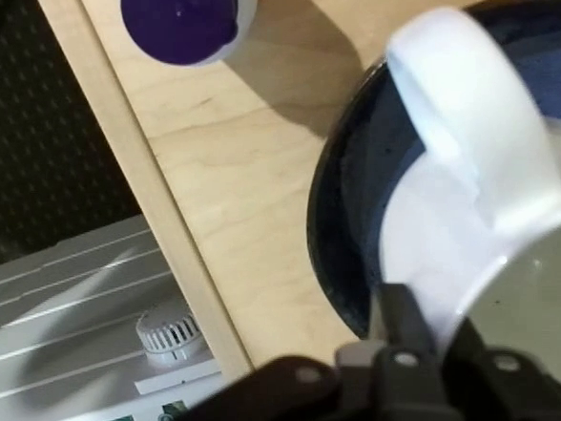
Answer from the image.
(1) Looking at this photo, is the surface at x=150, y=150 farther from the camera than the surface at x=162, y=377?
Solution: No.
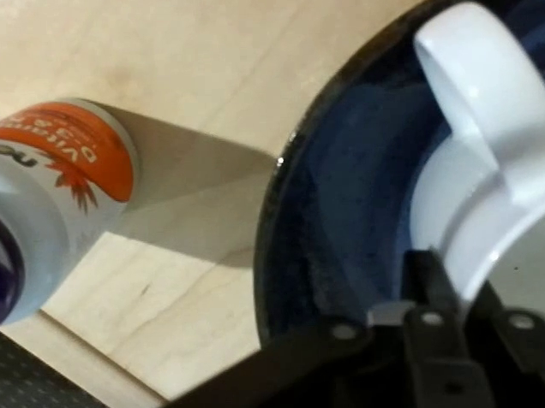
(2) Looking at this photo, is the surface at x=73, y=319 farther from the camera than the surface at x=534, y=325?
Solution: Yes.
